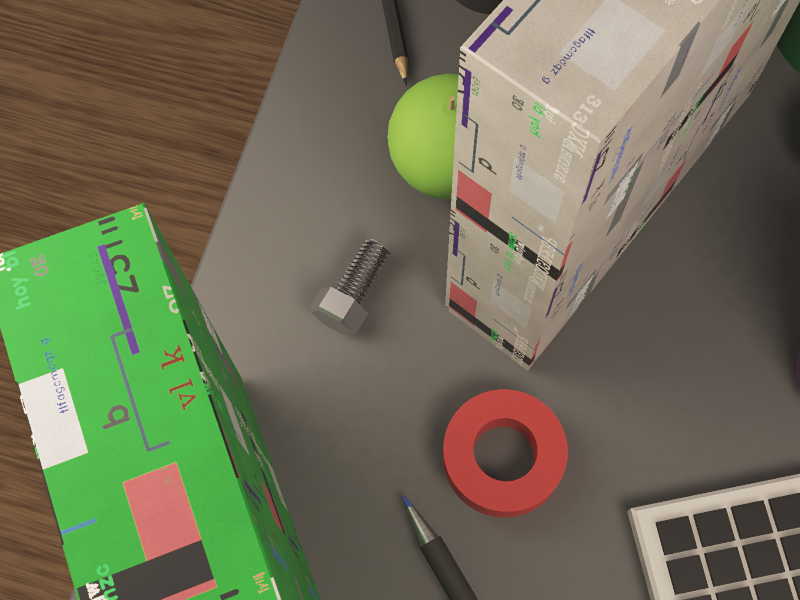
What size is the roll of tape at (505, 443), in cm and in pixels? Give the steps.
True size ≈ 6.3 cm
Edges: (505, 390), (505, 517)
Apparent size = 517 - 390 = 127 px
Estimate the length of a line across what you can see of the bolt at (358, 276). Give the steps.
True size ≈ 5.2 cm
Edges: (329, 326), (379, 242)
Apparent size = √((379 - 329)² + (326 - 242)²) = 98 px
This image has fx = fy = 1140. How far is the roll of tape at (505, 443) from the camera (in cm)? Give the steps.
Depth = focal length · true size / apparent size = 1140 · 6.3 / 127 = 56.6 cm
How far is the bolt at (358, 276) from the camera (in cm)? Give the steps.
Depth = focal length · true size / apparent size = 1140 · 5.2 / 98 = 60.5 cm
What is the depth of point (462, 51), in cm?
36.8
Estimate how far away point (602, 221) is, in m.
0.473
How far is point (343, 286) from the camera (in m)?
0.597
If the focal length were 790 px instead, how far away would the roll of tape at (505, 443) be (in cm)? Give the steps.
Depth = focal length · true size / apparent size = 790 · 6.3 / 127 = 39.2 cm
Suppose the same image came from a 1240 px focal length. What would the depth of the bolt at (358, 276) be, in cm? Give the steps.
Depth = focal length · true size / apparent size = 1240 · 5.2 / 98 = 65.8 cm
